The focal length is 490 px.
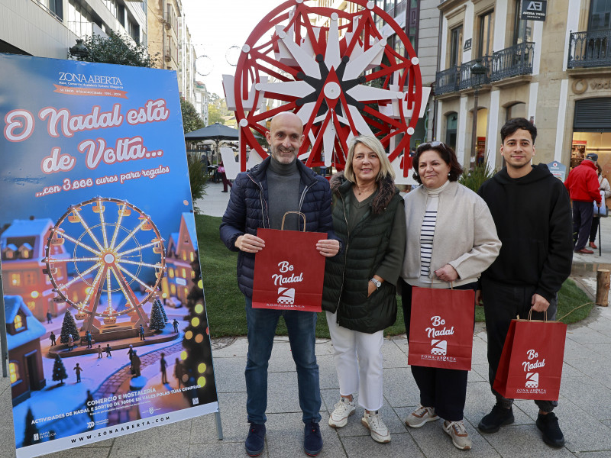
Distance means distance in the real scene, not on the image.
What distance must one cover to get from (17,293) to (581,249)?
1007cm

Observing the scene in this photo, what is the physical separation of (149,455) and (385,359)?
86.6 inches

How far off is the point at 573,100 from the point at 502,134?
17.0 metres

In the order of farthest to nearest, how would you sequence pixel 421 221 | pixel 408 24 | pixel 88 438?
pixel 408 24
pixel 421 221
pixel 88 438

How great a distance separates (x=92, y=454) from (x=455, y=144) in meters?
25.1

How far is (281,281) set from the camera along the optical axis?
268cm

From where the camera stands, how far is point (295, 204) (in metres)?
2.81

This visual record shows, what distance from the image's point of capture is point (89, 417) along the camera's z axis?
2.58 m

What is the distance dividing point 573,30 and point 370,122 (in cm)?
1310

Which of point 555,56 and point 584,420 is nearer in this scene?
point 584,420

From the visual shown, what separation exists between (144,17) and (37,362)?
147ft

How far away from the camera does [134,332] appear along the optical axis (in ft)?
8.90

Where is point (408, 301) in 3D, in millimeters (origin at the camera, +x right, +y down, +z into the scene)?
(673, 479, 3212)

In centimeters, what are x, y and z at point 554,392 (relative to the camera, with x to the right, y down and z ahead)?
(146, 96, 290)

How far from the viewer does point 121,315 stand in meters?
2.69

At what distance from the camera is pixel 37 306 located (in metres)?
2.50

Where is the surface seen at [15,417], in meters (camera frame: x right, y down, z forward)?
(-1.45, 0.94, 2.41)

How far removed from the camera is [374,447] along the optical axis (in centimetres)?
299

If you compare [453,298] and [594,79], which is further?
[594,79]

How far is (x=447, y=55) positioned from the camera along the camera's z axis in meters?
25.7

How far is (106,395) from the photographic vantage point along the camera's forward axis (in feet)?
8.62

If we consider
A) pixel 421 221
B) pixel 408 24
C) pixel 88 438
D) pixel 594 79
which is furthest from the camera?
pixel 408 24
